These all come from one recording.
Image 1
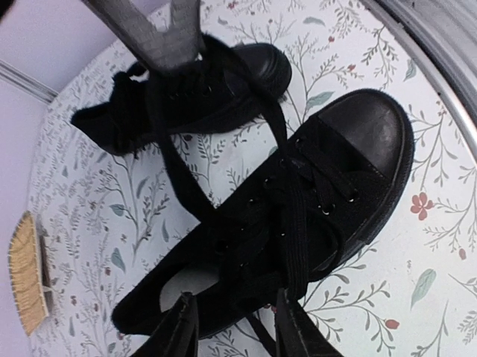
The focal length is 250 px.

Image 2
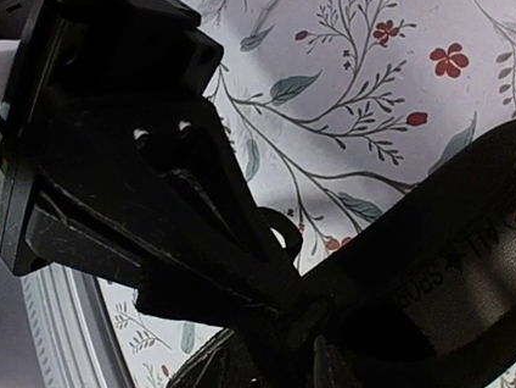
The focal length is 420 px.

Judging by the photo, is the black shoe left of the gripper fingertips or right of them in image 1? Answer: right
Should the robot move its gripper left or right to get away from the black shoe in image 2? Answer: left
